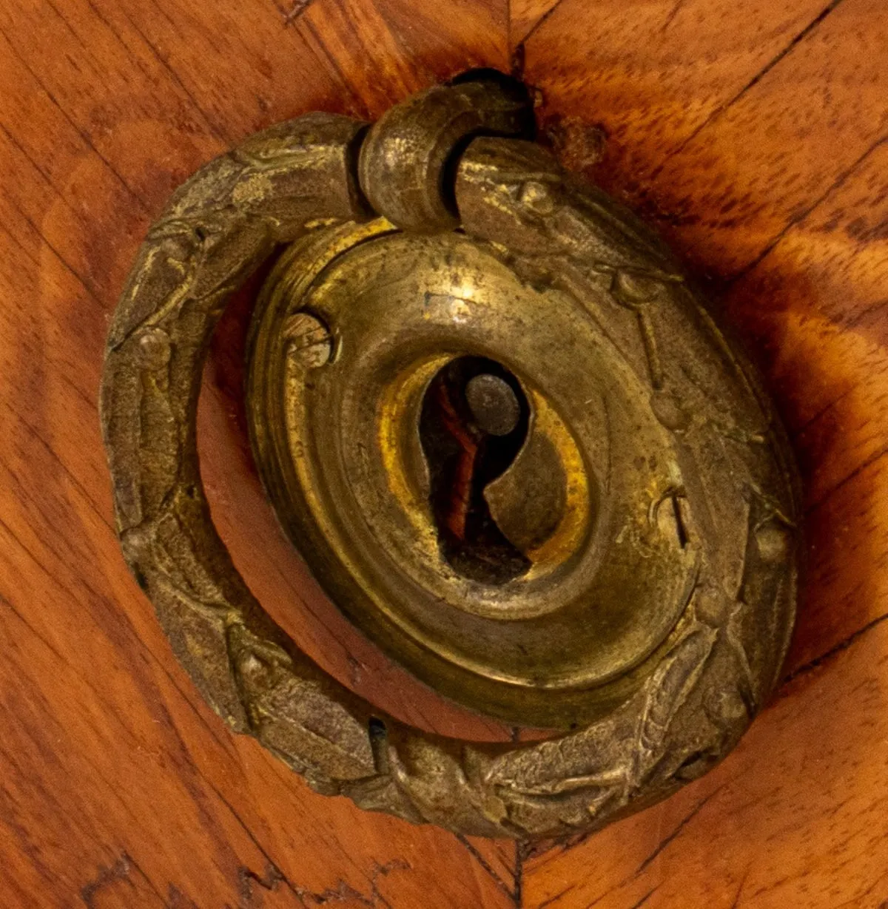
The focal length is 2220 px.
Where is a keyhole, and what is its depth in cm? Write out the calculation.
Location: (472, 461)
Opposite edges: (471, 356), (476, 580)
Size in the image = sqrt((476 - 471)**2 + (580 - 356)**2) = 224 px
Physical size ~ 1.8 cm
Depth = focal length * physical size / size in the image = 2220 * 1.8 / 224 = 17.8 cm
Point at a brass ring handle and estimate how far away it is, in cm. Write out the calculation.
Location: (680, 404)
Opposite edges: (205, 170), (701, 770)
Size in the image = sqrt((701 - 205)**2 + (770 - 170)**2) = 778 px
Physical size ~ 5.9 cm
Depth = focal length * physical size / size in the image = 2220 * 5.9 / 778 = 16.8 cm
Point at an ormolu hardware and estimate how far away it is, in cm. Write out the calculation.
Location: (462, 467)
Opposite edges: (244, 145), (681, 782)
Size in the image = sqrt((681 - 244)**2 + (782 - 145)**2) = 772 px
Physical size ~ 6.1 cm
Depth = focal length * physical size / size in the image = 2220 * 6.1 / 772 = 17.5 cm
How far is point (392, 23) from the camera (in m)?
0.172
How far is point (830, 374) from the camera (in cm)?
16.1
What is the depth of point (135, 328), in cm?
17.8
